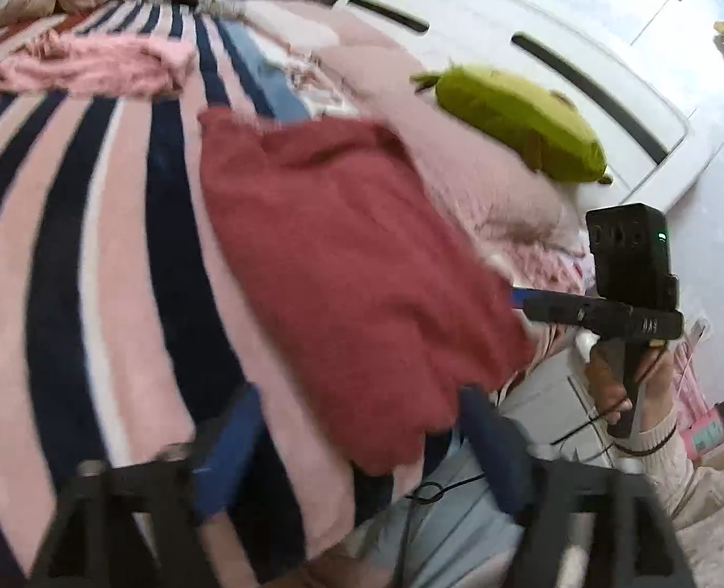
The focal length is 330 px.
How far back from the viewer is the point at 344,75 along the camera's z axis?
57.8 centimetres

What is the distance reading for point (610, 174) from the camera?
559 mm

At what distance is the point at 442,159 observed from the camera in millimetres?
422

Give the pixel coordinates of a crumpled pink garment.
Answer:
(93, 66)

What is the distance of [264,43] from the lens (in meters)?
0.64

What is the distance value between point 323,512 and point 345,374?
0.07 metres

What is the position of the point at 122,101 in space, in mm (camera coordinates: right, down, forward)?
(-245, -200, 219)

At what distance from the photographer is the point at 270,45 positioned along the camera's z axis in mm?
644

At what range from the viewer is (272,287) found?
0.16 m

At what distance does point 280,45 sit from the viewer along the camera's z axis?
2.208 ft

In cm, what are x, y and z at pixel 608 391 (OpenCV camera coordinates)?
(23.2, 9.0, 23.0)

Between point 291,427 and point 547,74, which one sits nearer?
point 291,427

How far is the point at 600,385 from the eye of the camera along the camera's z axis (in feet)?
0.79

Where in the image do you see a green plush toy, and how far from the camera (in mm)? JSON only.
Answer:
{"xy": [521, 119], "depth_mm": 460}

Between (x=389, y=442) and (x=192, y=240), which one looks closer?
(x=389, y=442)

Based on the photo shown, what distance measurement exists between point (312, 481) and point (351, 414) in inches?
1.44

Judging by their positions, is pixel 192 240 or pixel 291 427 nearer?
pixel 291 427

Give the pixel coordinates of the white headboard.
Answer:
(521, 23)

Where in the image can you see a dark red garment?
[352,272]

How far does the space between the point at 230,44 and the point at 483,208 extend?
0.65m

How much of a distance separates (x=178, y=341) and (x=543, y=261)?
53.8cm
